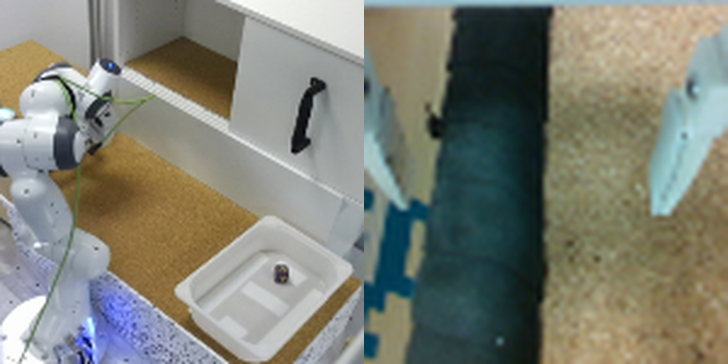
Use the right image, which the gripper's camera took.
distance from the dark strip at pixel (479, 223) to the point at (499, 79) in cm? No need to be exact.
4 centimetres
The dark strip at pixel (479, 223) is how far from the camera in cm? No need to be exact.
12 centimetres
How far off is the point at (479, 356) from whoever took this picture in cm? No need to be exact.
11 centimetres
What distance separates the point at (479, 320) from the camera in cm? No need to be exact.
11 centimetres
